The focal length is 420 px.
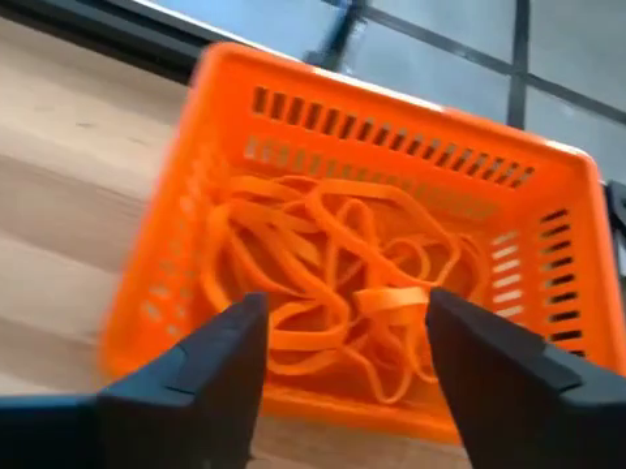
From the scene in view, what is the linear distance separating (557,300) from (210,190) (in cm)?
14.0

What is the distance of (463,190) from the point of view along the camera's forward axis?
188 millimetres

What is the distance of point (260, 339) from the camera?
91mm

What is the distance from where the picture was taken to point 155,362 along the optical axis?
66 mm

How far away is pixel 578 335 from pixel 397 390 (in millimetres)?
68

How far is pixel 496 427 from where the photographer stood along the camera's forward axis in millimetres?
73

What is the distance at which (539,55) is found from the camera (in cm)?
174.1

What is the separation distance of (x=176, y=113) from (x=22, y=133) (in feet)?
0.210

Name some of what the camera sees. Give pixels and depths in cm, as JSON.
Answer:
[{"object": "orange basket", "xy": [371, 300], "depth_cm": 15.5}]

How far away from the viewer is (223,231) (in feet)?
0.516

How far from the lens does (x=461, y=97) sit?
1526 mm

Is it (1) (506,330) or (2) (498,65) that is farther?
(2) (498,65)

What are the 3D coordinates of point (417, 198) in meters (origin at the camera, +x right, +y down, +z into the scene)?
(0.048, -0.016, 0.194)

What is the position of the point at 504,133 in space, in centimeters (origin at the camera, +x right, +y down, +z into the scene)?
(7.3, -3.9, 16.1)

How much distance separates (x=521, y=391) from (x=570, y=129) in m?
1.845

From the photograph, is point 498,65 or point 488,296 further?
point 498,65

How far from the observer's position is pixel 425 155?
177 millimetres

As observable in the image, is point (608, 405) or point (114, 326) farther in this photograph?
point (114, 326)
